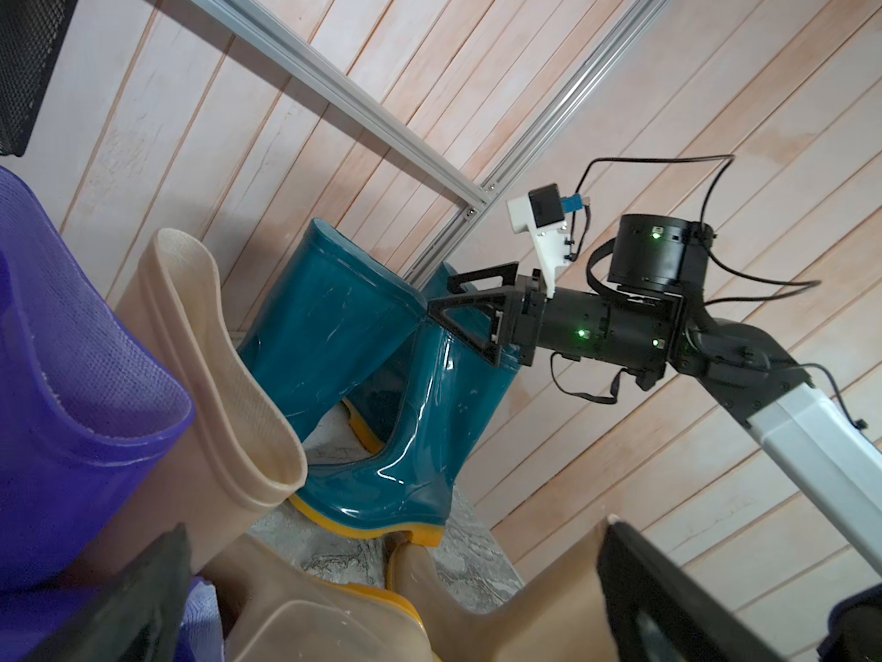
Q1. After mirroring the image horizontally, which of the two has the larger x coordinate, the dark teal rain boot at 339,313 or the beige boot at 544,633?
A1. the dark teal rain boot

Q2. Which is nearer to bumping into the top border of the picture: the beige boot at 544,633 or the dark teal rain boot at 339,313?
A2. the dark teal rain boot

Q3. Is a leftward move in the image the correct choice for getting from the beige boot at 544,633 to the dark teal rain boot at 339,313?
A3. yes

